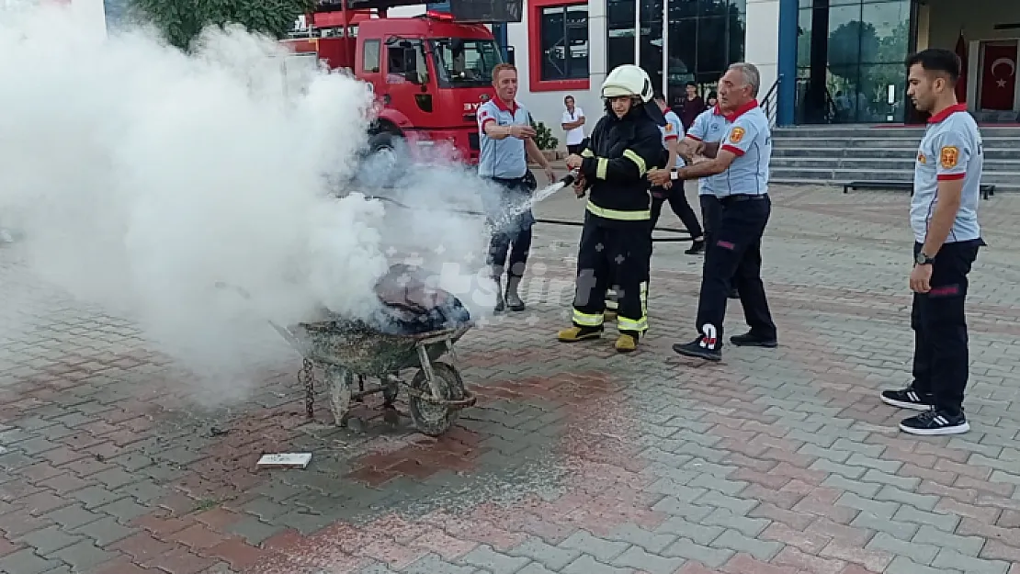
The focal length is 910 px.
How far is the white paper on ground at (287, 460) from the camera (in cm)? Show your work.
Opposite edges: (258, 460), (310, 460)
Physical span ≈ 26.5 cm
Span in pixels = 310 - 258 = 52 px
Depth = focal length × physical span / span in pixels = 910 × 26.5 / 52 = 463.8 cm
